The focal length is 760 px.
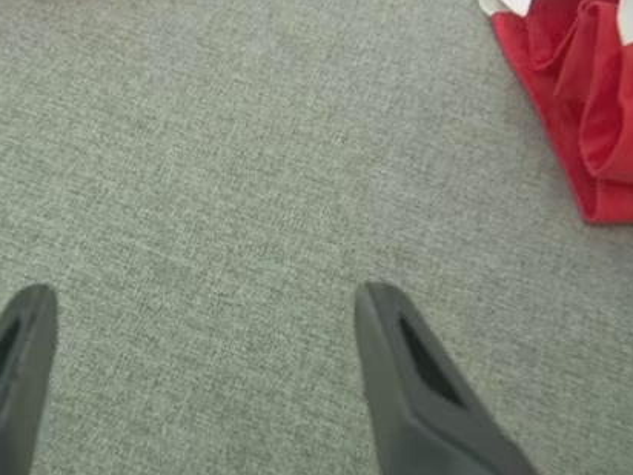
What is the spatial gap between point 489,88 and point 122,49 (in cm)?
11.2

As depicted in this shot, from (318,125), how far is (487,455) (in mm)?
148

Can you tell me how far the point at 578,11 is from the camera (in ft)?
0.766

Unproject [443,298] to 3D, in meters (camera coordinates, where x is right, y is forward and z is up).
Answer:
(0.030, 0.188, -0.015)

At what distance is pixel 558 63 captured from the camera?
23.7 centimetres

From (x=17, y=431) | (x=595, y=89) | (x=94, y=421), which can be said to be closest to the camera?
(x=17, y=431)

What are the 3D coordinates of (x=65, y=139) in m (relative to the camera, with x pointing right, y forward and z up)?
(-0.066, 0.191, 0.026)

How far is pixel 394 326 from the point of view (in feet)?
0.309

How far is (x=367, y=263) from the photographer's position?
7.45 inches

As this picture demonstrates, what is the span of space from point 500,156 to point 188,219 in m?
0.092

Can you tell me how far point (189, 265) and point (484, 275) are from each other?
73mm

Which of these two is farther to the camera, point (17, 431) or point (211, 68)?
point (211, 68)

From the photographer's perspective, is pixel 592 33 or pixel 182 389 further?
pixel 592 33

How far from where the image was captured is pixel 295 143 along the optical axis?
20.7 cm

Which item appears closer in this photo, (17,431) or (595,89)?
(17,431)

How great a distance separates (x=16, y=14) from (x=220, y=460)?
14.7cm

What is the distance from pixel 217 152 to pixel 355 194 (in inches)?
1.50

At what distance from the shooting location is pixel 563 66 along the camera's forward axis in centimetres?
22.3

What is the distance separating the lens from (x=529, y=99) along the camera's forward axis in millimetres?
242

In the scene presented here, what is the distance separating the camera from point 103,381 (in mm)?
158

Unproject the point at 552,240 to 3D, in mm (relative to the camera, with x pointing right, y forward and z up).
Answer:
(60, 206, -1)

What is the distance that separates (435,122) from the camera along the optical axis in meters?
0.224

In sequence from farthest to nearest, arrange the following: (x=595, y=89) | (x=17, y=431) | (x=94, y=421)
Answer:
(x=595, y=89) → (x=94, y=421) → (x=17, y=431)
